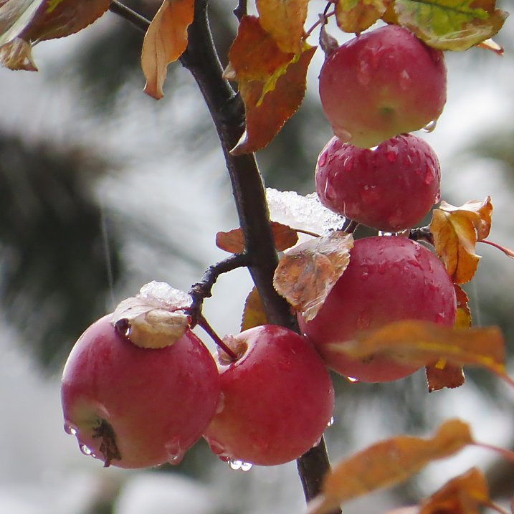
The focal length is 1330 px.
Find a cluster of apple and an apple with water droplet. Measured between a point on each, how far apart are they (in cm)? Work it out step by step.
Cluster of apple: at (273, 356), depth ≈ 45.8 cm
Apple with water droplet: at (137, 396), depth ≈ 44.3 cm
Offset in the image plane ≈ 4.5 cm
Depth offset = 45.8 − 44.3 = 1.5 cm
Distance = √(offset in the image plane² + depth offset²) = √(4.5² + 1.5²) = 4.7 cm
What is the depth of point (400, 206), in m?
0.48
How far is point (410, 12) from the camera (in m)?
0.45
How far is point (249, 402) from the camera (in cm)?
46.1
